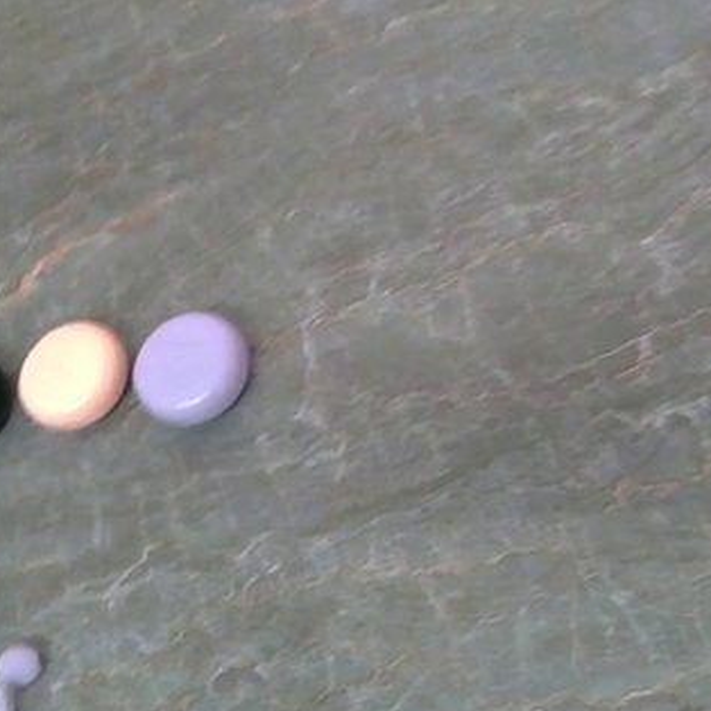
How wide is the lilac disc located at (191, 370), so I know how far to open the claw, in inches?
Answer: My estimate is 1.9 in.
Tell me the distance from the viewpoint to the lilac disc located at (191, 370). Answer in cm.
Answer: That's 36.4 cm.
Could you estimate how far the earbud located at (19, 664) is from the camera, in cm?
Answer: Somewhere near 34.1 cm.
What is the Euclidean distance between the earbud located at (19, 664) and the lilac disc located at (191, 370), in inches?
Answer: 5.2 in
